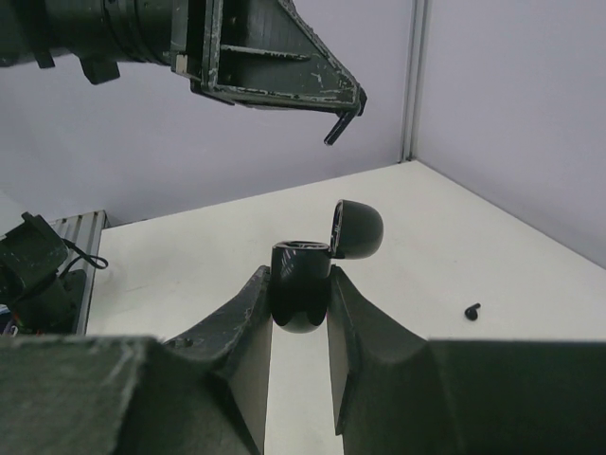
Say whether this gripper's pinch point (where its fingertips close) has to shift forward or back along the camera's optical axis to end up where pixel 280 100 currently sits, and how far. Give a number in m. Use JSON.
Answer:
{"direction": "forward", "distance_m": 0.056}

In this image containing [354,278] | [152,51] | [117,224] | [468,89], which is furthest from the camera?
[117,224]

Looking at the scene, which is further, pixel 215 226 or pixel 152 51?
pixel 215 226

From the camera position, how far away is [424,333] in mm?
445

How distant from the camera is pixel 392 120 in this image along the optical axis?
0.895 m

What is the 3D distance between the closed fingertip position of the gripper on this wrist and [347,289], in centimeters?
3.8

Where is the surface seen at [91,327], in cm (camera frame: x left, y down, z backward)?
(28.1, 12.8, -48.1)

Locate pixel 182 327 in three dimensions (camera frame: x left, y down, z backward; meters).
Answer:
(0.158, 0.126, -0.474)

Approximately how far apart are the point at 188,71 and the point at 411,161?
2.493ft

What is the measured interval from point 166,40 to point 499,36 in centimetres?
62.1

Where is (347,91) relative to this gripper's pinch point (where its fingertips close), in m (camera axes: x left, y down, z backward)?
(-0.025, -0.092, -0.049)

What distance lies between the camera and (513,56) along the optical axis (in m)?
0.611

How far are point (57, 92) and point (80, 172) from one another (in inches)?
5.81

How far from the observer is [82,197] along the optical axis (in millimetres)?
735

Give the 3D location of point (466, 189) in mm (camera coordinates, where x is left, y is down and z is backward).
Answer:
(-346, -87, -784)

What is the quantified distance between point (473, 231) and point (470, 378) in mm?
651

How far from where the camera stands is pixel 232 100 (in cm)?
22.2

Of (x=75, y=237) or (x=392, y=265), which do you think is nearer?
(x=392, y=265)

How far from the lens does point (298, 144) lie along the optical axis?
0.841 meters

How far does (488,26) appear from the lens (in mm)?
641

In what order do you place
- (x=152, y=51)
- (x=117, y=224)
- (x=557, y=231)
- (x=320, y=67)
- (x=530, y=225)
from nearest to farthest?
(x=320, y=67) → (x=152, y=51) → (x=557, y=231) → (x=530, y=225) → (x=117, y=224)

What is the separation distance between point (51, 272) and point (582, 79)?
0.769 m

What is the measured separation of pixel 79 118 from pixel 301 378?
60.6cm

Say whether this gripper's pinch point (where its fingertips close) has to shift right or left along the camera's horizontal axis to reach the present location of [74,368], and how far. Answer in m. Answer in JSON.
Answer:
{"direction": "left", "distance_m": 0.019}

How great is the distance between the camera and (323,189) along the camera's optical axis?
784 millimetres

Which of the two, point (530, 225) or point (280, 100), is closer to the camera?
point (280, 100)

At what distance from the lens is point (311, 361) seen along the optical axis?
0.421m
